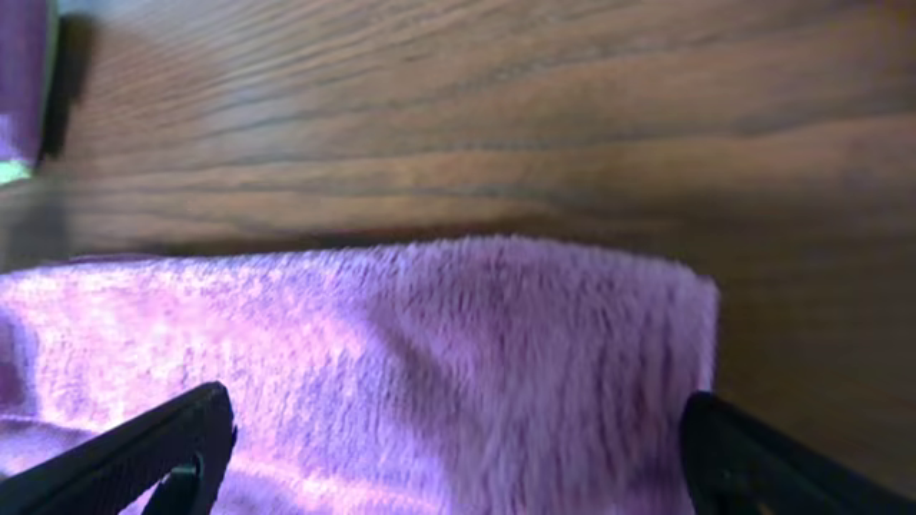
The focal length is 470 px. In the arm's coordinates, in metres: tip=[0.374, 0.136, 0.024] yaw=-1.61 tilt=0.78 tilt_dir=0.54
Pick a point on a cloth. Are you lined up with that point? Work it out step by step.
Cloth: at (463, 374)
Spot straight below the gripper: (489, 416)
Offset right in the picture ≈ -0.006 m
Offset up in the picture ≈ 0.010 m
Picture right, in the arm's axes = (cos(yaw), sin(yaw)) = (cos(-1.61), sin(-1.61)) = (-0.039, -0.999)
Picture up, in the arm's axes = (-sin(yaw), cos(yaw)) = (0.999, -0.039)
Move = offset right × picture right + offset up × picture up = -0.006 × (-0.039, -0.999) + 0.010 × (0.999, -0.039) = (0.010, 0.006) m
New position = tip + move = (0.374, 0.136) + (0.010, 0.006) = (0.384, 0.142) m
Distance to move = √(0.010² + 0.006²) = 0.012 m
Lined up (within 0.02 m)? 0.012 < 0.02, so yes
